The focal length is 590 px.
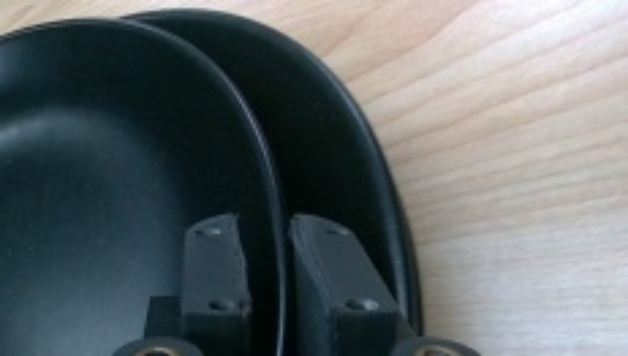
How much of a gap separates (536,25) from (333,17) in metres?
0.063

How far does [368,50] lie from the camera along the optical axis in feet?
0.613

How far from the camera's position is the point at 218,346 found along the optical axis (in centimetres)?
7.3

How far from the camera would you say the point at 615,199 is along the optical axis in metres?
0.134

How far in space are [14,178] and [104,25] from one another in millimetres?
61

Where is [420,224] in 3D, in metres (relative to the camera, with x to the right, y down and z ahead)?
(0.025, 0.011, 0.148)

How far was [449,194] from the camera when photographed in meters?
0.149

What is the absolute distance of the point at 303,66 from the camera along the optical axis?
0.470ft

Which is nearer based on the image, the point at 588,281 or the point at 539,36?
the point at 588,281

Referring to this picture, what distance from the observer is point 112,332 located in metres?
0.148

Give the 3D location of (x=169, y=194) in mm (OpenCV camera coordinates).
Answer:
(-40, 4, 161)

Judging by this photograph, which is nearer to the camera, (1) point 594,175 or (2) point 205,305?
(2) point 205,305

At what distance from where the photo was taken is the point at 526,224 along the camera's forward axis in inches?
5.44

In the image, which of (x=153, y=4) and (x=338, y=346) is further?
(x=153, y=4)

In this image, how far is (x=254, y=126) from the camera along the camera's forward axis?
122 millimetres

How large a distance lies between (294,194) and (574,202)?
60 millimetres

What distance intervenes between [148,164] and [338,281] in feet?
0.340

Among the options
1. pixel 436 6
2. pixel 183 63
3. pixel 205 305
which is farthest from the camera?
pixel 436 6

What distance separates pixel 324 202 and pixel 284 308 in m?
0.032

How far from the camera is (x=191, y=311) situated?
0.072 metres

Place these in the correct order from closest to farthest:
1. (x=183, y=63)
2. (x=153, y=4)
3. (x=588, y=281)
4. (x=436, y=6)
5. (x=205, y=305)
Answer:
1. (x=205, y=305)
2. (x=588, y=281)
3. (x=183, y=63)
4. (x=436, y=6)
5. (x=153, y=4)

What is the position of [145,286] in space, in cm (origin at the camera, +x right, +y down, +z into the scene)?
(-4.5, 2.9, 15.1)

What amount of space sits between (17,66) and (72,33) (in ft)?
0.090
